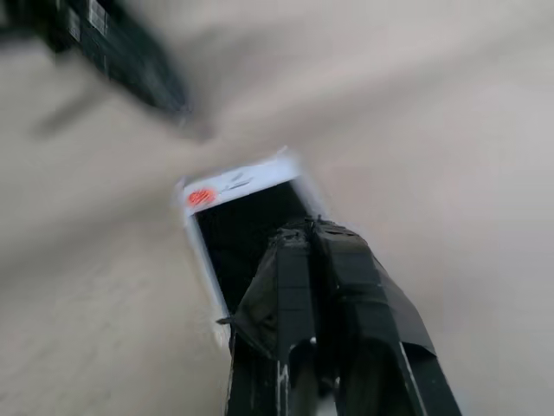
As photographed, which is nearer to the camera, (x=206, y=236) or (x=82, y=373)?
(x=82, y=373)

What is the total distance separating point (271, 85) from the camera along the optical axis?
200 millimetres

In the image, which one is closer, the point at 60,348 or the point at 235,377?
the point at 235,377

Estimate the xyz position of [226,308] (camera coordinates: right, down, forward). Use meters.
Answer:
(-0.018, 0.040, 0.135)

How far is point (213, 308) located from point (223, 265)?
1.8 cm

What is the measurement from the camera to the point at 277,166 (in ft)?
0.56

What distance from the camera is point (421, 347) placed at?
6.0cm

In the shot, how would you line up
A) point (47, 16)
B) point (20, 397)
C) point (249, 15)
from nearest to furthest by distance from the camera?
point (20, 397), point (47, 16), point (249, 15)

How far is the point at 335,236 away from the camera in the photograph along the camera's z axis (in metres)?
0.08

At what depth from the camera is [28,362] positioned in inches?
4.82

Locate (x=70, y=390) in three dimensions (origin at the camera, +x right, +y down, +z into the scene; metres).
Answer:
(-0.071, 0.064, 0.118)

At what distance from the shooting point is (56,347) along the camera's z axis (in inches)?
4.94

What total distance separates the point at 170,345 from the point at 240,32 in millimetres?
192

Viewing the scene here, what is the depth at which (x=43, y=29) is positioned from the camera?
163 millimetres

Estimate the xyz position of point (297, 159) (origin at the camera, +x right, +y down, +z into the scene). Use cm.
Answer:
(1.2, -2.4, 17.4)

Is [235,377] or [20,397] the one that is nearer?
[235,377]

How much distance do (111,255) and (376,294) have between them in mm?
120

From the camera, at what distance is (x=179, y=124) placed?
0.596 ft

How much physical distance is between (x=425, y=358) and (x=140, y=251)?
12.1 cm

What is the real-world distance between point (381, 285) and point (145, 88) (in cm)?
13.0

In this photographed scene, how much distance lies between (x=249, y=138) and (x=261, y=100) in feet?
0.09

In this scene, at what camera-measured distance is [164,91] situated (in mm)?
149

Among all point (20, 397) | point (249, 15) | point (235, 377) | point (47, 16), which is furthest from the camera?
point (249, 15)
